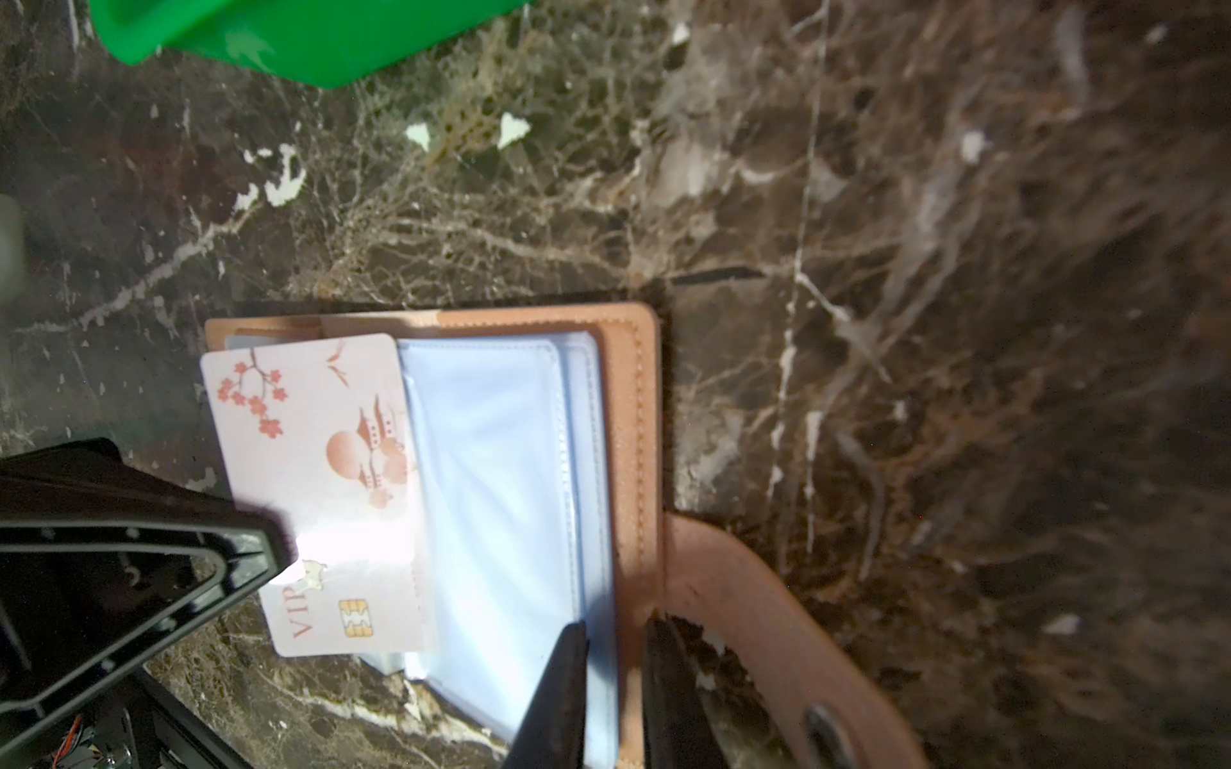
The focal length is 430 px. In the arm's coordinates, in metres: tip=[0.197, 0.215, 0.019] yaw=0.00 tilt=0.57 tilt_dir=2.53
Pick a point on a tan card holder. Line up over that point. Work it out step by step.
Tan card holder: at (690, 572)
Spot straight below the gripper: (606, 646)
Error right in the picture ~ 0.016 m
Error up in the picture ~ 0.017 m
Picture right, in the arm's axes = (cos(yaw), sin(yaw)) = (cos(0.00), sin(0.00)) = (1.000, 0.000)
Picture up, in the arm's axes = (-sin(yaw), cos(yaw)) = (0.000, 1.000)
Move = error right * picture right + error up * picture up = 0.016 * (1.000, 0.000) + 0.017 * (0.000, 1.000) = (0.016, 0.017) m
Target = tip + move = (0.197, 0.215) + (0.016, 0.017) = (0.213, 0.232) m
Distance to move = sqrt(0.016**2 + 0.017**2) = 0.023 m
Lined up before the move (within 0.02 m)? 0.023 >= 0.02, so no
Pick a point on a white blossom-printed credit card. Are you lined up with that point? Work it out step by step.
White blossom-printed credit card: at (305, 402)
Spot straight below the gripper: (606, 646)
Error right in the picture ~ -0.082 m
Error up in the picture ~ 0.046 m
Picture right, in the arm's axes = (cos(yaw), sin(yaw)) = (cos(0.00), sin(0.00)) = (1.000, 0.000)
Picture up, in the arm's axes = (-sin(yaw), cos(yaw)) = (0.000, 1.000)
Move = error right * picture right + error up * picture up = -0.082 * (1.000, 0.000) + 0.046 * (0.000, 1.000) = (-0.082, 0.046) m
Target = tip + move = (0.197, 0.215) + (-0.082, 0.046) = (0.115, 0.261) m
Distance to move = sqrt((-0.082)**2 + 0.046**2) = 0.094 m
Lined up (within 0.02 m)? 0.094 >= 0.02, so no
